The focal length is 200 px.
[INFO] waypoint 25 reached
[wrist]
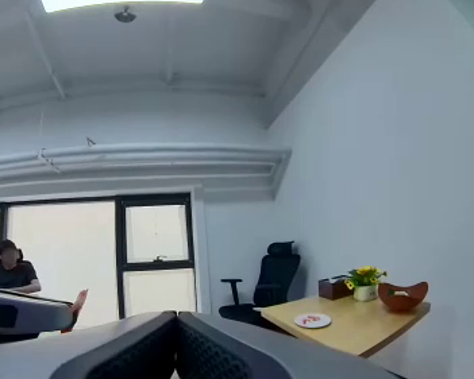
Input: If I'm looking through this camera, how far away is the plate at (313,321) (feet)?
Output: 2.5 feet
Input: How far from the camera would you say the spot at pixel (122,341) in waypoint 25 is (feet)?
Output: 0.2 feet
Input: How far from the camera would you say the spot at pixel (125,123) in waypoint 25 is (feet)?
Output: 7.0 feet
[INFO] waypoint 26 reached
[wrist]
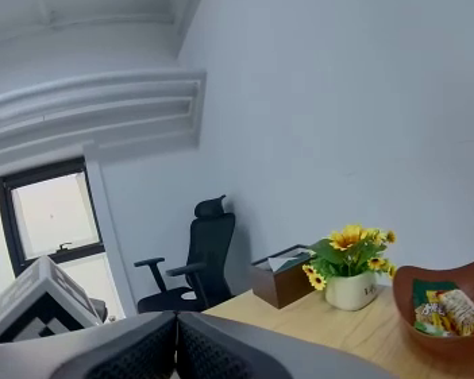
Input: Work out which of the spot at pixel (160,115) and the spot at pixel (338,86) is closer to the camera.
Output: The spot at pixel (338,86)
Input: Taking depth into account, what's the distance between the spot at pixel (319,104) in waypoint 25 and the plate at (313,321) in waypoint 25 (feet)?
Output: 5.8 feet
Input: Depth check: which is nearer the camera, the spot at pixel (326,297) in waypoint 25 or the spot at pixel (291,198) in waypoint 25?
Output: The spot at pixel (326,297) in waypoint 25
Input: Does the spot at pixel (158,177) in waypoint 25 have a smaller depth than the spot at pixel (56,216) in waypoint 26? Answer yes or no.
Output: No
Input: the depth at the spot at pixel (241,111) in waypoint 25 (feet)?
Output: 9.0 feet
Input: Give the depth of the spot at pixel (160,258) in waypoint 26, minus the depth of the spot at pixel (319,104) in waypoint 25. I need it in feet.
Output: -1.5 feet
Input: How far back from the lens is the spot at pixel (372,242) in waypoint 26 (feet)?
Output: 1.3 feet
